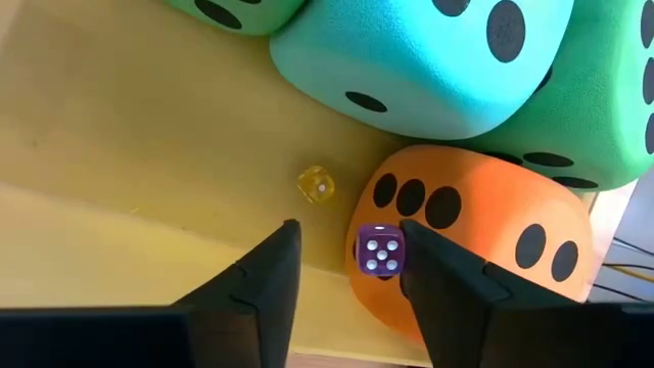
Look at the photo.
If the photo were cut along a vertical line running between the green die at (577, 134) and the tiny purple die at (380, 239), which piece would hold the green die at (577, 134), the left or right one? right
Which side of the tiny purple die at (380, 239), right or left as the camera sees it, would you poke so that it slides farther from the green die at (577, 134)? right
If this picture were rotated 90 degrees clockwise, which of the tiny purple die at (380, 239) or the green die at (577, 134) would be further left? the tiny purple die
